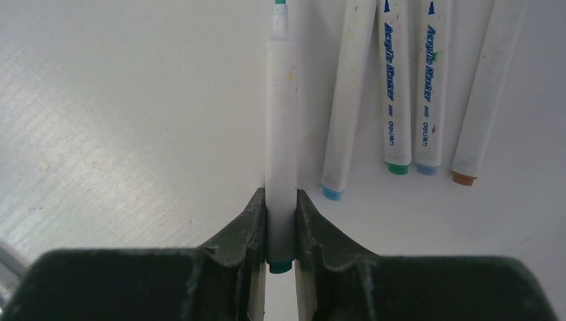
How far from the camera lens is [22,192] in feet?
0.446

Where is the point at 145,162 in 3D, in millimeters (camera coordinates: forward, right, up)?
(138, -67, -1)

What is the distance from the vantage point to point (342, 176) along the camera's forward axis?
0.144m

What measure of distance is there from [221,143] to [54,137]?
2.93 inches

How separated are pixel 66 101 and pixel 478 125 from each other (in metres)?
0.193

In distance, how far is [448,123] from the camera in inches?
5.82

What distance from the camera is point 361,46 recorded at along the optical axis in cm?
12.4

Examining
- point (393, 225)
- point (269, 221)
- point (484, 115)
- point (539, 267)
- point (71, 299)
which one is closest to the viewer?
point (71, 299)

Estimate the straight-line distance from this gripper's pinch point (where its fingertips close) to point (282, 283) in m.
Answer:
0.063

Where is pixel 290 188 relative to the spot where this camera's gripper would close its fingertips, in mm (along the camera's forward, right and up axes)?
(-32, 4, 5)

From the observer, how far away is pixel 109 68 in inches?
4.77

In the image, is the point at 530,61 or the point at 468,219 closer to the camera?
the point at 530,61

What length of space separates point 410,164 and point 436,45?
0.198ft

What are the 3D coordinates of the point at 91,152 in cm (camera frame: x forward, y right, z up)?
(13.3, -9.0, 0.4)

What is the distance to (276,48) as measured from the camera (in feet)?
0.352

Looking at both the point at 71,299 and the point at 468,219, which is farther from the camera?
the point at 468,219

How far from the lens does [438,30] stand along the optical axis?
0.408ft

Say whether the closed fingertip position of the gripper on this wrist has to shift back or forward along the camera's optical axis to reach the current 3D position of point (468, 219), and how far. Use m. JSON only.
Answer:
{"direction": "forward", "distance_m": 0.024}

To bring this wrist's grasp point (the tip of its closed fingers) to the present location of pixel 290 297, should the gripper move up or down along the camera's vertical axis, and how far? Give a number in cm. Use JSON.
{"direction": "down", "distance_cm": 6.9}

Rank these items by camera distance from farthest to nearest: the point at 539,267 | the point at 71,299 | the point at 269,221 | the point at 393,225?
the point at 539,267 → the point at 393,225 → the point at 269,221 → the point at 71,299

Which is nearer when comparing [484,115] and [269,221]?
[269,221]

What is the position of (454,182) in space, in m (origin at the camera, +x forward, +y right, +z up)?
(0.162, 0.096, -0.012)

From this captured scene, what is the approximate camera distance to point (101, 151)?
13.3cm

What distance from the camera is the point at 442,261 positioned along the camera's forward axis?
0.111 ft

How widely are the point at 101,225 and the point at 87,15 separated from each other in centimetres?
9.8

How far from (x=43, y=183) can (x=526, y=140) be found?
0.251 meters

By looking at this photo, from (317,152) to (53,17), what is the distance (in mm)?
124
